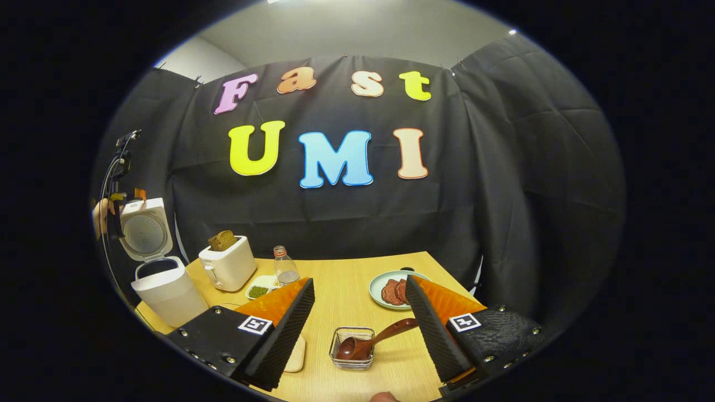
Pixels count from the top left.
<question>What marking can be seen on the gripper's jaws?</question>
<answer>Each jaw has a square black-and-white marker on it.</answer>
<question>Which lies at the greater depth: the small bottle located at <285, 268> or the spot at pixel <342, 270>?</question>
<answer>The more distant is the spot at pixel <342, 270>.</answer>
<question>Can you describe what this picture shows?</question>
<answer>A fisheye view past two gripper jaws shows a light wooden table with a toaster, a bottle, a plate of food and a wooden spoon in a small container, in front of a black curtain with colorful letters.</answer>
<question>How far is the wooden table located at <346, 302> from me, looking through this camera?</question>
<answer>Maybe 42.8 cm.</answer>
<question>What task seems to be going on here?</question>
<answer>Preparing food</answer>
